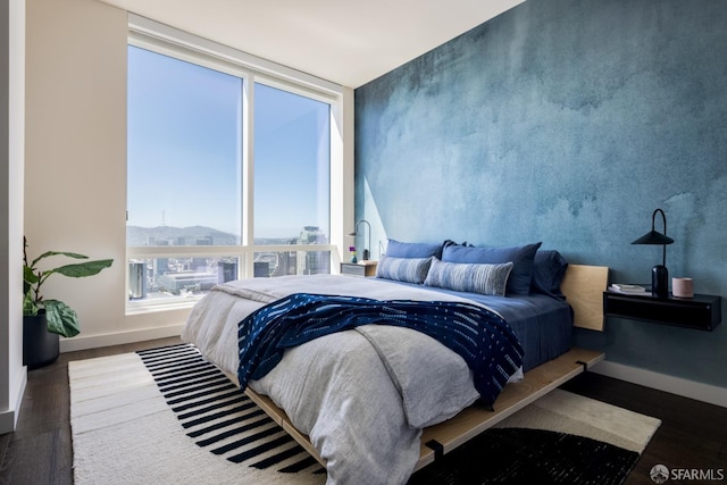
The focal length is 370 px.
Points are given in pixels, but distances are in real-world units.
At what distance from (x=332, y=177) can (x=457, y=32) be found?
7.99 ft

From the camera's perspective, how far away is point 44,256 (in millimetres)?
2848

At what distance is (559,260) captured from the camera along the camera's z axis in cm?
296

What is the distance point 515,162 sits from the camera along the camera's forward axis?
3357 millimetres

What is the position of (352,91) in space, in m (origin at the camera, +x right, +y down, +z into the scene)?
(-0.16, -2.17, 5.31)

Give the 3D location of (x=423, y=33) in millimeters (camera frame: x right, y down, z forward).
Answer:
(613, -2149, 3795)

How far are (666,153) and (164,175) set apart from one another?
4410 mm

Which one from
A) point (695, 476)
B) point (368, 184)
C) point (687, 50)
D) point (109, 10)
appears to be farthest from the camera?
point (368, 184)

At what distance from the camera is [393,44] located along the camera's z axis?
4.03 metres

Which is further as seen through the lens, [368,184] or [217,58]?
[368,184]

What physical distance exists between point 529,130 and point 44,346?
433cm

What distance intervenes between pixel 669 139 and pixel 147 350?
440 cm

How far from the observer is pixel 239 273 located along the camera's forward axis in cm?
440

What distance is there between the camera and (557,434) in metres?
1.94

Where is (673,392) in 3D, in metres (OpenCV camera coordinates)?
(2.08, 1.01, 2.47)

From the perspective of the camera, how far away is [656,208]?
2.55 meters

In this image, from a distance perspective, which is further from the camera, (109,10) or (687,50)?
(109,10)

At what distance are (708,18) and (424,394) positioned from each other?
296cm

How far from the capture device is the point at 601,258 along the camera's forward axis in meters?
2.84

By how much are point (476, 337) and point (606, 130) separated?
2064 millimetres

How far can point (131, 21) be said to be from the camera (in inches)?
139

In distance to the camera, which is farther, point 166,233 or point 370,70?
point 370,70

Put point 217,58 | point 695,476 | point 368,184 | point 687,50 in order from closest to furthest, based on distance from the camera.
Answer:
point 695,476, point 687,50, point 217,58, point 368,184
